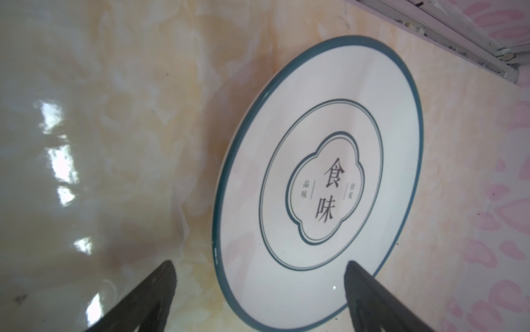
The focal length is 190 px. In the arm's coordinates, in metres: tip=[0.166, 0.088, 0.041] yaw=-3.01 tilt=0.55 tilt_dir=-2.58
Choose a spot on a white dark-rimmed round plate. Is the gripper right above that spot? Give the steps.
White dark-rimmed round plate: at (319, 175)
Spot straight below the gripper: (242, 246)
Gap right in the picture ~ 0.067 m
Gap up in the picture ~ 0.031 m
Picture right, in the arm's axes = (cos(yaw), sin(yaw)) = (cos(-3.01), sin(-3.01)) = (-0.991, -0.131)
Picture up, in the arm's axes = (-sin(yaw), cos(yaw)) = (0.131, -0.991)
Move = gap right * picture right + gap up * picture up = 0.067 * (-0.991, -0.131) + 0.031 * (0.131, -0.991) = (-0.062, -0.039) m
Target = tip + move = (0.166, 0.088) + (-0.062, -0.039) = (0.104, 0.049) m
Distance to move = sqrt((-0.062)**2 + (-0.039)**2) = 0.073 m
Lined up (within 0.02 m)? 0.073 >= 0.02, so no
